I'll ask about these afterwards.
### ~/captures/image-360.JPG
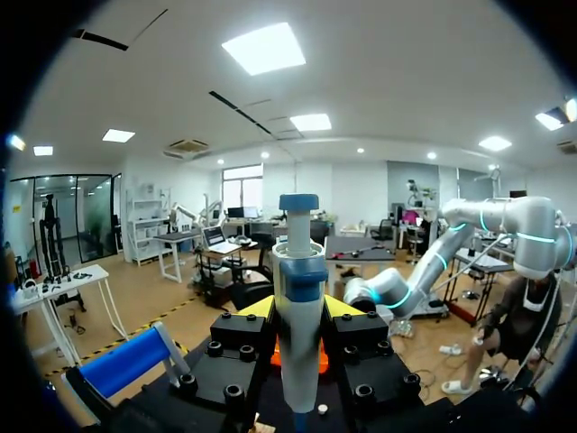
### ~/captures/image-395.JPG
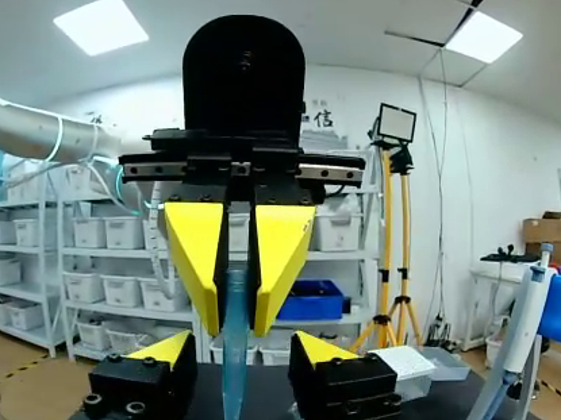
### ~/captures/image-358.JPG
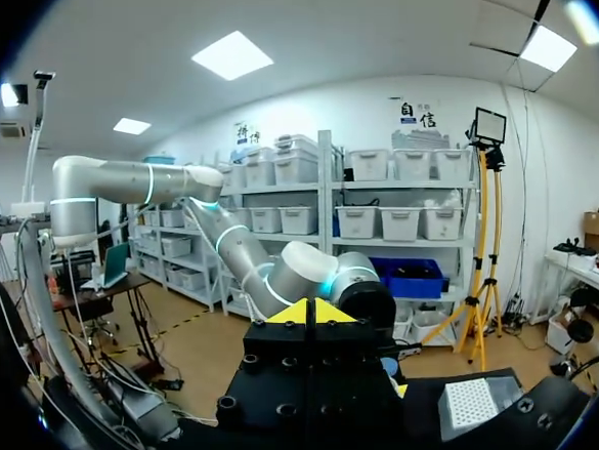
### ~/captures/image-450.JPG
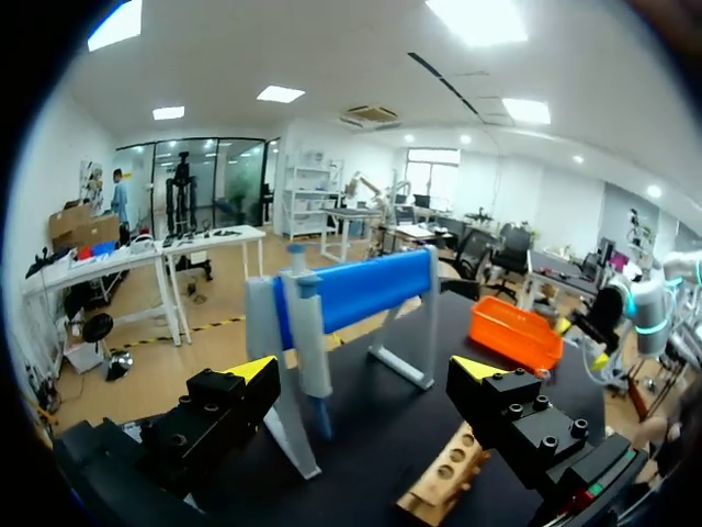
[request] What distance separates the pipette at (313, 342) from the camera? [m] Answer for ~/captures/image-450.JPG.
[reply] 0.19 m
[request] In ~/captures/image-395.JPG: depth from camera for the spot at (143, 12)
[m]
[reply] 1.52 m
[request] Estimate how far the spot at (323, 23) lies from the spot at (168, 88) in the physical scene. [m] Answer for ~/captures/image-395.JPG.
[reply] 1.53 m
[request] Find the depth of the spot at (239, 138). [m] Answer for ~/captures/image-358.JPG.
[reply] 2.61 m
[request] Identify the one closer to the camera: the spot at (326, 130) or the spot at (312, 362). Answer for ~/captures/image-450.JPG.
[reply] The spot at (312, 362)
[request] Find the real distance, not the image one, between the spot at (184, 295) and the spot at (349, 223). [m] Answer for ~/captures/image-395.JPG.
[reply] 1.21 m
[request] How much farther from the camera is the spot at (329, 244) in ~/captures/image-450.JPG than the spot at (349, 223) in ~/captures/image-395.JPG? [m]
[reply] 2.56 m
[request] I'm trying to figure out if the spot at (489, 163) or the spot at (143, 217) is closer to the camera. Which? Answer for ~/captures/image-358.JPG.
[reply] The spot at (489, 163)
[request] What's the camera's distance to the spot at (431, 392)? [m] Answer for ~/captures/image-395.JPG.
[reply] 0.42 m
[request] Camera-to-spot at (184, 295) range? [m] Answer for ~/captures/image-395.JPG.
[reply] 1.86 m
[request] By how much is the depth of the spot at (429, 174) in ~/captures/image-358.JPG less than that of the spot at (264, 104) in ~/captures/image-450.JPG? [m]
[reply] 1.64 m
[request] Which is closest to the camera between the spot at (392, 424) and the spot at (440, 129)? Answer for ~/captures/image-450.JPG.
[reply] The spot at (392, 424)
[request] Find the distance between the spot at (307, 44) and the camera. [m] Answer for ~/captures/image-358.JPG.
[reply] 1.42 m
